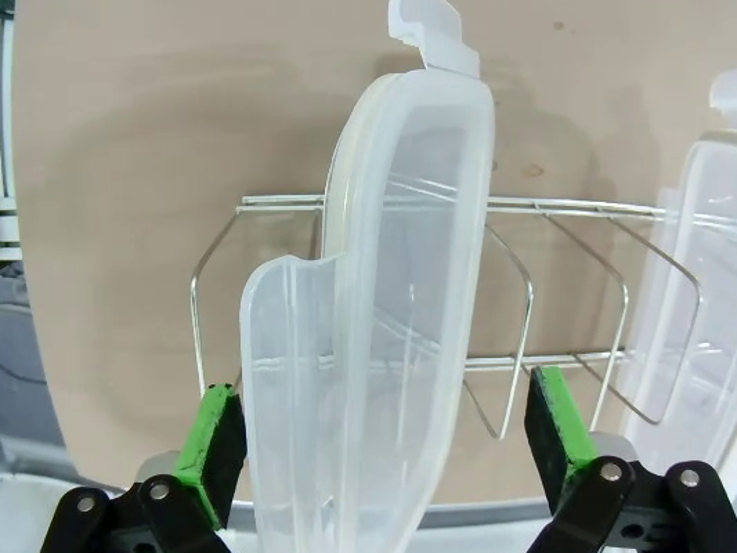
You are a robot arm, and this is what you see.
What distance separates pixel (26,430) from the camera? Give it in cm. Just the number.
135.6
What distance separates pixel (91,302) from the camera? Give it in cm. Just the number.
25.9
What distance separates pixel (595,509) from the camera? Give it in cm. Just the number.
8.0
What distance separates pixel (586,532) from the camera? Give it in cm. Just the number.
7.5
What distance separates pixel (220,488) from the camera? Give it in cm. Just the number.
10.7
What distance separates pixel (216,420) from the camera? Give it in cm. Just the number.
11.7
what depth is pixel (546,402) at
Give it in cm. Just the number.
11.8
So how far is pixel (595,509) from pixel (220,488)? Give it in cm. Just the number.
8.1
